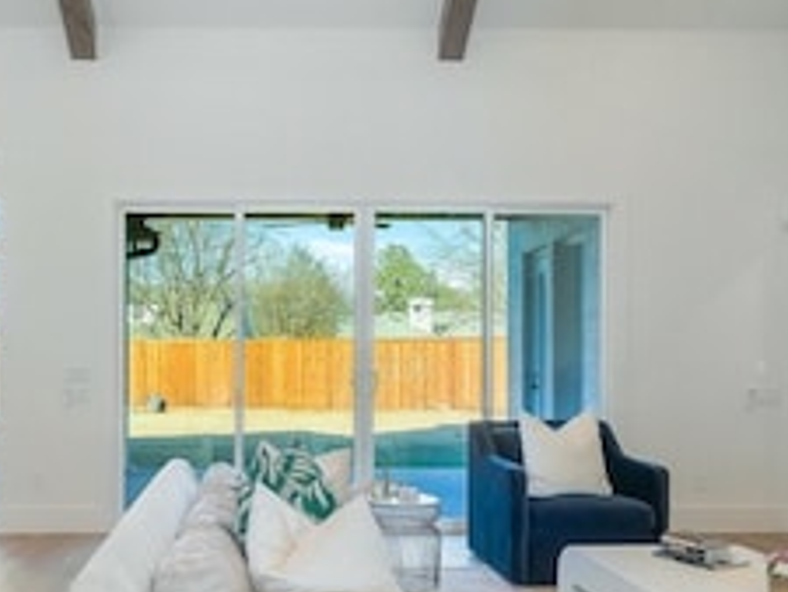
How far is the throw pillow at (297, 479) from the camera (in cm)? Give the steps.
Endpoints: (245, 495), (336, 495)
True size ≈ 34.8 cm
Size in pixels = 336 − 245 = 91 px
Focal length ≈ 1010 px
Distance = focal length × true size ÷ size in pixels = 1010 × 34.8 ÷ 91 = 386.2 cm
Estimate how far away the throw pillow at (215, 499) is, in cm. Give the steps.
Endpoints: (221, 462), (212, 525)
True size ≈ 22.3 cm
Size in pixels = √((221 − 212)² + (525 − 462)²) = 64 px
Distance = focal length × true size ÷ size in pixels = 1010 × 22.3 ÷ 64 = 351.9 cm
